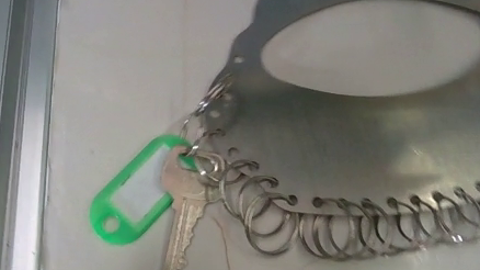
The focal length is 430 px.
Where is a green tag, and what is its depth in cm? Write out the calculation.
Position in the image: (134, 200)
Endpoints: (123, 168), (165, 210)
Span in pixels = sqrt((165 - 123)**2 + (210 - 168)**2) = 59 px
Physical span ~ 2.3 cm
Depth = focal length * physical span / span in pixels = 430 * 2.3 / 59 = 16.8 cm
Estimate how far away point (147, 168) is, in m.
0.168
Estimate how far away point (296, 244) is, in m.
0.164
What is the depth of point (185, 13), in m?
0.192
